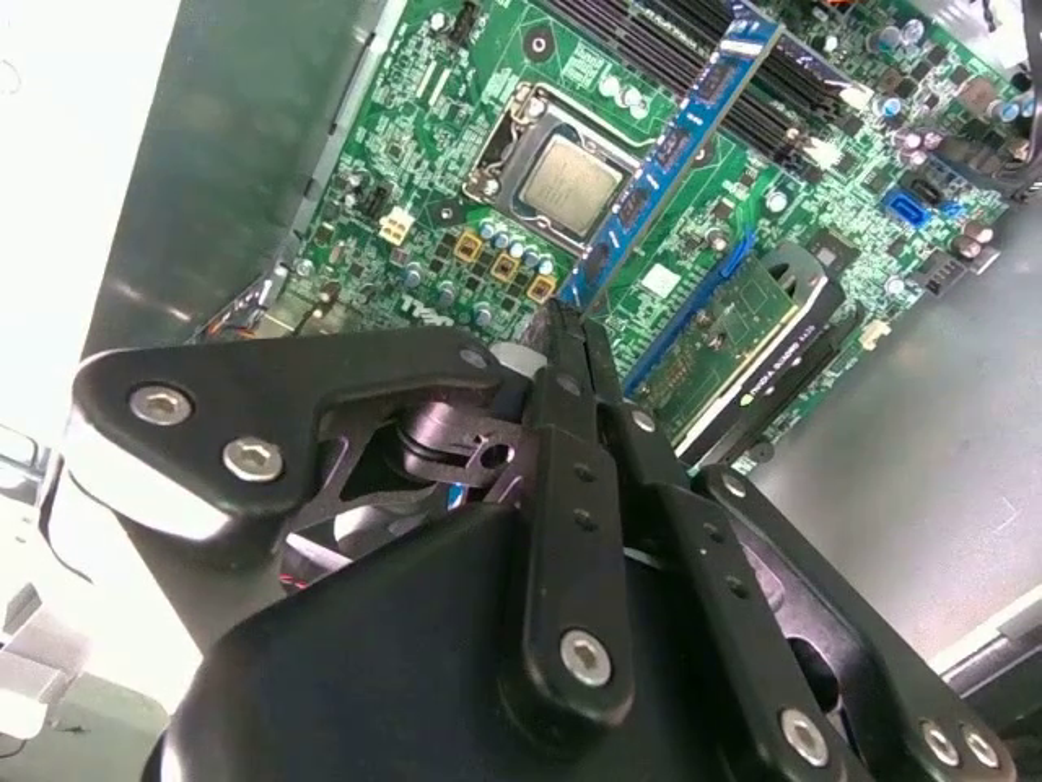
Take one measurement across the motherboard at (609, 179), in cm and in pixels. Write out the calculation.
True size ≈ 25.9 cm
Opposite edges: (355, 106), (961, 281)
Size in the image = √((961 − 355)² + (281 − 106)²) = 631 px
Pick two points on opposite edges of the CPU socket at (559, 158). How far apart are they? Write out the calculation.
True size ≈ 5.1 cm
Opposite edges: (523, 224), (586, 110)
Size in the image = √((586 − 523)² + (224 − 110)²) = 130 px
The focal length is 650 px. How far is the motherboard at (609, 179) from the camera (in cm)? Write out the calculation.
Distance = focal length × true size / size in the image = 650 × 25.9 / 631 = 26.7 cm
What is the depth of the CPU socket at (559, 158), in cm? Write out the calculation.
Distance = focal length × true size / size in the image = 650 × 5.1 / 130 = 25.5 cm
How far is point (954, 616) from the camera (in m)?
0.188
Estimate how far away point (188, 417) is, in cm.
7.5
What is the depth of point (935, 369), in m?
0.256
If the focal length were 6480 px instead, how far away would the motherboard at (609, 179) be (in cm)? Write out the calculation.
Distance = focal length × true size / size in the image = 6480 × 25.9 / 631 = 266.0 cm
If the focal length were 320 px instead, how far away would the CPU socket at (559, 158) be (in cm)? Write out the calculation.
Distance = focal length × true size / size in the image = 320 × 5.1 / 130 = 12.6 cm
